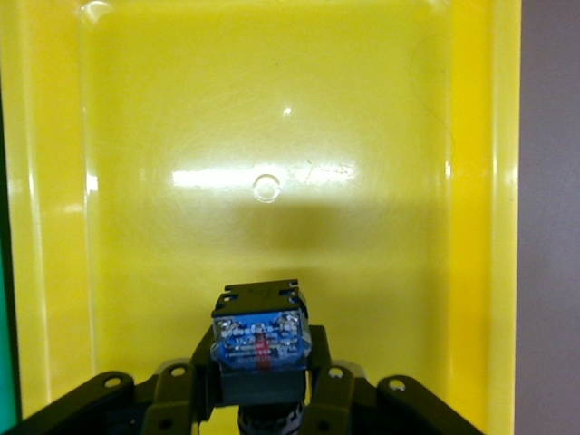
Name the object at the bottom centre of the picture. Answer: A black robot gripper
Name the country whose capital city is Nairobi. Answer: Kenya
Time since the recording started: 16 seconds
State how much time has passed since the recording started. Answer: 16 seconds
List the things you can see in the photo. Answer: Yellow tray, black robot gripper, grey surface, green edge
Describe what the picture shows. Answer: A black gripper with a blue electronic part hovers over an empty, shiny yellow plastic tray beside a grey surface.
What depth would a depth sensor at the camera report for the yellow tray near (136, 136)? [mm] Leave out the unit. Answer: 207
